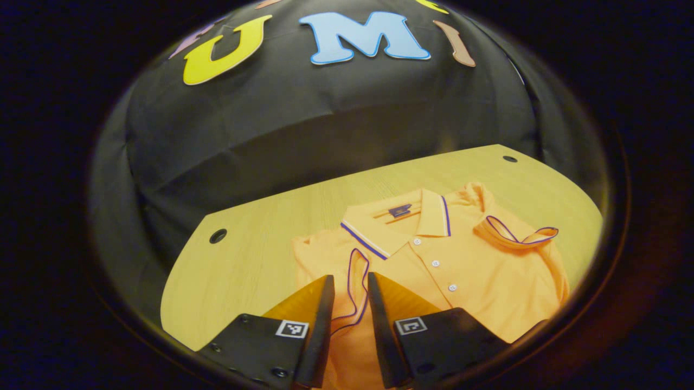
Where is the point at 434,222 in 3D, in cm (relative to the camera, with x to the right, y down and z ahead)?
(12.6, 4.0, 22.5)

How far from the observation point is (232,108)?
340mm

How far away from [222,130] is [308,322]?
53.6cm

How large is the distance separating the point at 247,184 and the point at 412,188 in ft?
1.477

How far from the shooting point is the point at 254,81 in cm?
31.3

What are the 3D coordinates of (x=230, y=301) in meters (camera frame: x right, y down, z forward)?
(-0.174, 0.175, 0.167)

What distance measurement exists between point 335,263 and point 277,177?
13.60 inches

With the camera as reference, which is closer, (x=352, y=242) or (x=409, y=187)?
(x=352, y=242)

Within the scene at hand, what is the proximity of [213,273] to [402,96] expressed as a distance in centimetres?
64.5

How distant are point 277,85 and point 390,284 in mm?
509

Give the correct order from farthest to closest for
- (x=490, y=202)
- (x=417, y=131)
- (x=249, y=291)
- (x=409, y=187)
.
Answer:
(x=417, y=131) → (x=409, y=187) → (x=490, y=202) → (x=249, y=291)

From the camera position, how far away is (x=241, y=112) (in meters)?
0.352

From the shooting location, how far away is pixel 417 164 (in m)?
0.441

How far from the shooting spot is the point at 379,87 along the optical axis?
36.5 centimetres

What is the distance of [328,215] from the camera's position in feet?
1.067

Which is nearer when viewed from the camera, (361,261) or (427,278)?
(427,278)

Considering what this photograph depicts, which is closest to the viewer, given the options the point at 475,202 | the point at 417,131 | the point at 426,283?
the point at 426,283

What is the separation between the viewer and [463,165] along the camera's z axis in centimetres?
39.2

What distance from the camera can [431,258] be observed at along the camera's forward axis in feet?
0.588

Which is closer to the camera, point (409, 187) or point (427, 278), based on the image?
point (427, 278)

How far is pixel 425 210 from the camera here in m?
0.250

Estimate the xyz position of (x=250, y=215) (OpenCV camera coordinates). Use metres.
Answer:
(-0.245, 0.049, 0.388)

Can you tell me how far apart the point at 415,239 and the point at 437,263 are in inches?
2.03
